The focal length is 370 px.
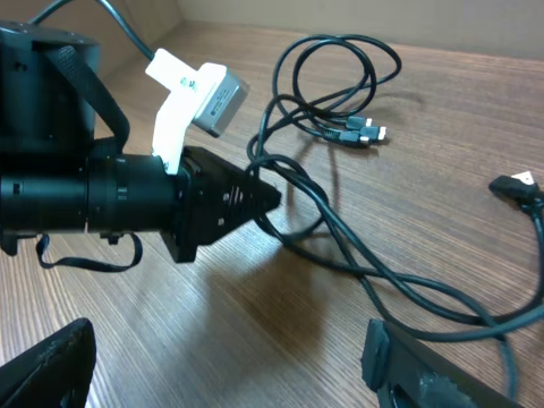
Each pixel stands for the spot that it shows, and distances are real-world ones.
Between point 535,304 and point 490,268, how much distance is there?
0.033m

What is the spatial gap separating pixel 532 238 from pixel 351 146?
176 mm

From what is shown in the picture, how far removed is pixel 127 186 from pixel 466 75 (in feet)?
1.248

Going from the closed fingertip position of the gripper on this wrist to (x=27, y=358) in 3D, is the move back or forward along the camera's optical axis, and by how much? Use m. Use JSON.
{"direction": "back", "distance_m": 0.029}

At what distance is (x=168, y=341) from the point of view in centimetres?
30.7

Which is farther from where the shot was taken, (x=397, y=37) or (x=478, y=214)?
(x=397, y=37)

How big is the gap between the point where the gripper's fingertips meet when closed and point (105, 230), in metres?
0.163

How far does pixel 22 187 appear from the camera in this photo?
7.57 inches

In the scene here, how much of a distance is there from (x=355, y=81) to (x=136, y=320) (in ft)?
1.237

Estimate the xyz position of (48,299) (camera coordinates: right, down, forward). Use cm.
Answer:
(-24.6, 10.6, 37.9)

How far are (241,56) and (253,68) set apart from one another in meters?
0.060

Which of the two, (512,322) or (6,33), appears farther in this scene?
(512,322)

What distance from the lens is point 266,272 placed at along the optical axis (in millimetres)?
325

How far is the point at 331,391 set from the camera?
24.9 cm

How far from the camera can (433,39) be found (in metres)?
0.463

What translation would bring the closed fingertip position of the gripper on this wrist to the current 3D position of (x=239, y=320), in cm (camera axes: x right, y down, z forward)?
(-1.7, 6.1, 20.7)

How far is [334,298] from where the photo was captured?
11.48 inches

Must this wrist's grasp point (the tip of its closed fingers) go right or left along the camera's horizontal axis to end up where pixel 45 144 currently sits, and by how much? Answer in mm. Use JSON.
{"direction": "left", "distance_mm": 114}

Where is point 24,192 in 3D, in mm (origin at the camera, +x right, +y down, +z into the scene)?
(-139, -7, 193)

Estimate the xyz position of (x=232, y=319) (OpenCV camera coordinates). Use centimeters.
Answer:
(-3.3, 9.6, 30.3)

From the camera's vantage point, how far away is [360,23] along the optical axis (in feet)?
1.703

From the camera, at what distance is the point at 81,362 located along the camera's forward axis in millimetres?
81

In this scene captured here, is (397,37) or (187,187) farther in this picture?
(397,37)

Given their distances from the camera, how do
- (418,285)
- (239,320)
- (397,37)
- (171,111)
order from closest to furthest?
(171,111) < (418,285) < (239,320) < (397,37)

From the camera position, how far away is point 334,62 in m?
0.516

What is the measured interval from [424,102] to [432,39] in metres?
0.112

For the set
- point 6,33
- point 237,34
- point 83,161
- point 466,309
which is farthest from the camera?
point 237,34
